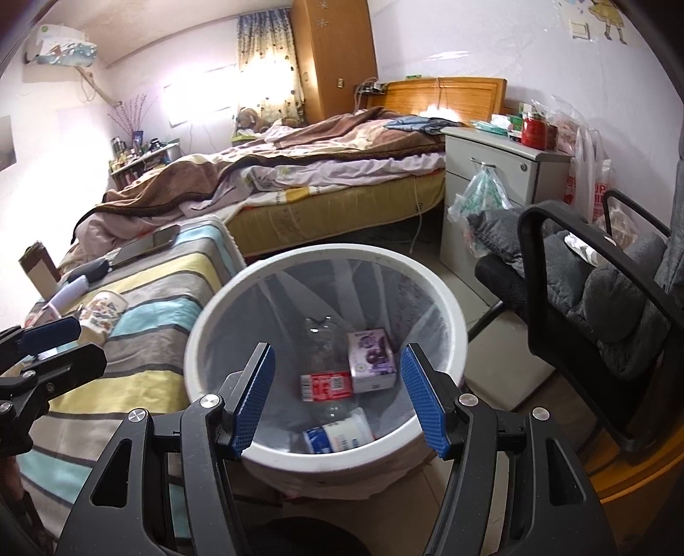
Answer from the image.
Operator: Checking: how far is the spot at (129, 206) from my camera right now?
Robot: 711 mm
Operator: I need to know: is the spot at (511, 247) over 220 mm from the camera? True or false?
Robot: true
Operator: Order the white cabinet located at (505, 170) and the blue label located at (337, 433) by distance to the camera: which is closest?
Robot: the blue label
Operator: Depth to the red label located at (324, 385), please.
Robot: 270 mm
